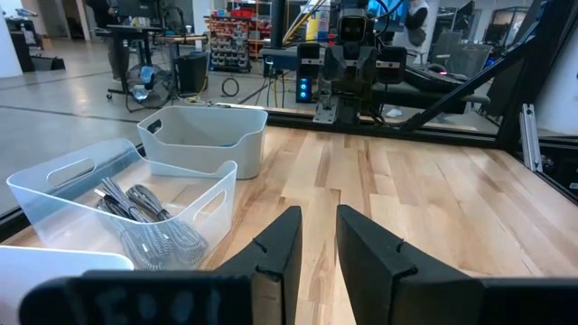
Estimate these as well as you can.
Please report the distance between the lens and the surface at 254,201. 40.8 cm
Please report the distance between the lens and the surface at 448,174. 51.7 cm
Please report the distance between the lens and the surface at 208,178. 46.0 cm
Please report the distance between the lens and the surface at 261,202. 40.9 cm
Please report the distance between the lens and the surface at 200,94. 409.8 cm
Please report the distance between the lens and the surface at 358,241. 7.8 cm
